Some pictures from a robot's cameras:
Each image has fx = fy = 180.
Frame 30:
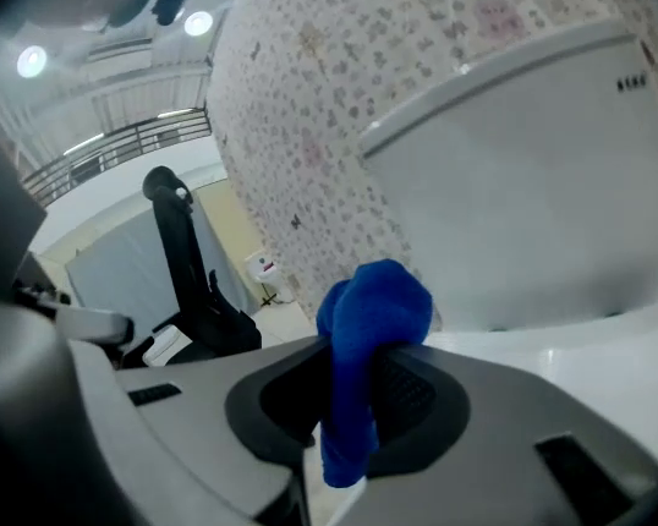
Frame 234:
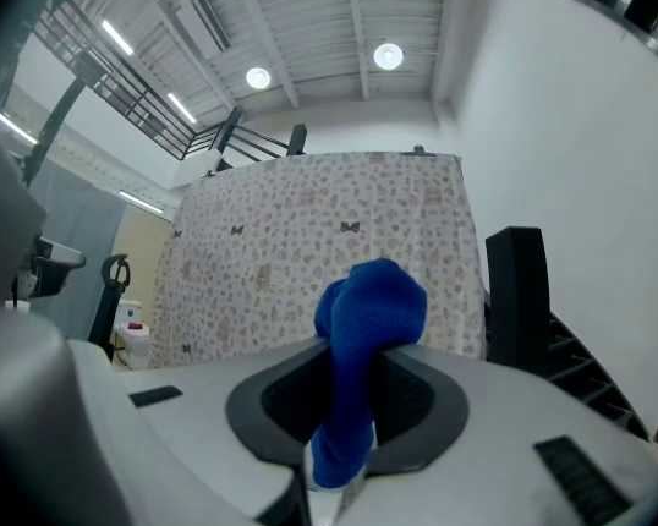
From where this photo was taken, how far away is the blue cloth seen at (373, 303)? around 97 millimetres
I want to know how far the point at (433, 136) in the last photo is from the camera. around 2533 millimetres
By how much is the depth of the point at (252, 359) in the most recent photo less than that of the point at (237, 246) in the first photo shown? 2050 millimetres
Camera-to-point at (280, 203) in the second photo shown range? around 891 millimetres
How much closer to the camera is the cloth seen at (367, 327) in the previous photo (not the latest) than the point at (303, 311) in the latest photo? 673 millimetres
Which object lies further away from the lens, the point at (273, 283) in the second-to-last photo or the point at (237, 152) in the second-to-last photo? the point at (273, 283) in the second-to-last photo
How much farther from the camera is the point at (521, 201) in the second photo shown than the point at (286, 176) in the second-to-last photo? 430 millimetres
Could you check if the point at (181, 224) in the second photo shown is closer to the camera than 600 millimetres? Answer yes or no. no
